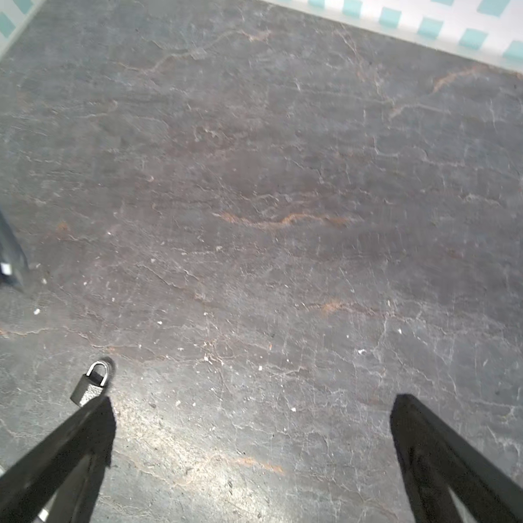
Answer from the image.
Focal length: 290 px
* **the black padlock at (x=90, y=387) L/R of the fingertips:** Left.
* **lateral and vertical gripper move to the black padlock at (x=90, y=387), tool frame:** Left: 18.8 cm; down: 20.2 cm.
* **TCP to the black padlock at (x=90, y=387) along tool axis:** 17.9 cm.
